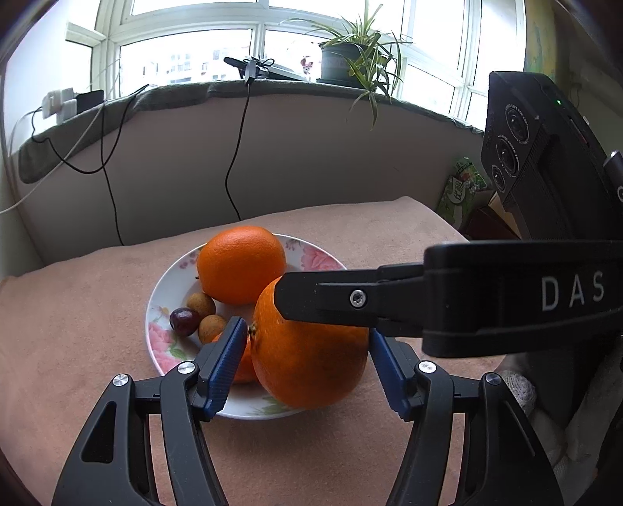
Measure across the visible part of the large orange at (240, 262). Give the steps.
Actual size ≈ 7.2 cm
Opposite edges: (208, 295), (270, 232)
Apparent size = sqrt((270 - 208)^2 + (295 - 232)^2) = 88 px
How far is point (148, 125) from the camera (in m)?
0.276
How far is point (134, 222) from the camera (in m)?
0.356
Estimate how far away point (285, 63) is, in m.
0.875
